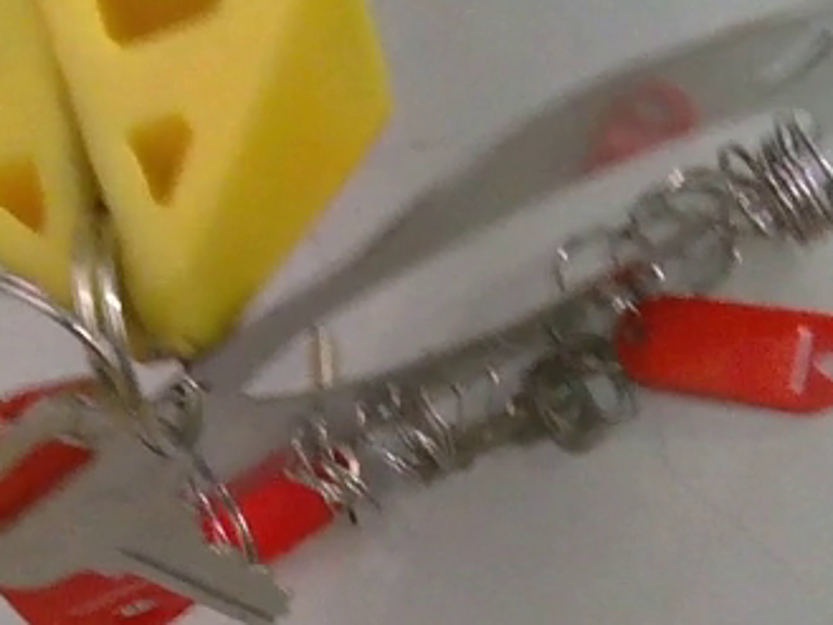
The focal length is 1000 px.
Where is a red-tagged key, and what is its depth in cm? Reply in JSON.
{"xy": [786, 360], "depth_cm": 20.0}
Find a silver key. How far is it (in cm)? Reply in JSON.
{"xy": [122, 519], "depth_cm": 10.5}
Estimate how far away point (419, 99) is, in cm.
25.6
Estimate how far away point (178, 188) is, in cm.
7.9
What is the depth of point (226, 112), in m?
0.08
